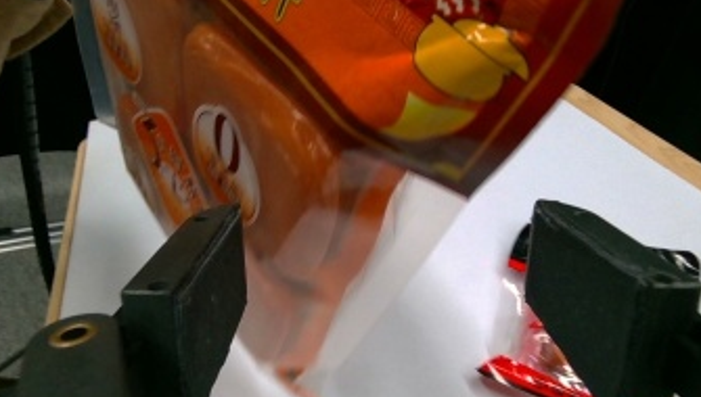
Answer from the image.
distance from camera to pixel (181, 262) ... 75 mm
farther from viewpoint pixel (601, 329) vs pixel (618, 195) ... pixel (618, 195)
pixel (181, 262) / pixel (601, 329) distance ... 73 mm
